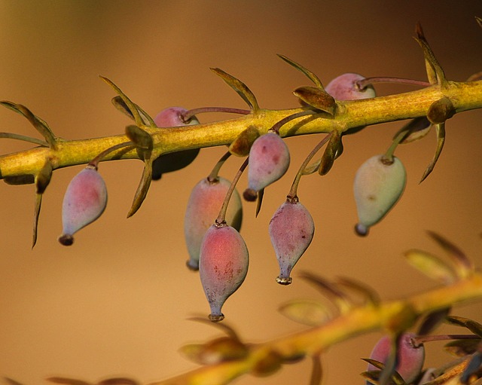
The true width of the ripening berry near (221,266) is 0.005 meters.
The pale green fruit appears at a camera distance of 0.117 meters.
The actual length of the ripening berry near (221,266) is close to 0.010 meters.
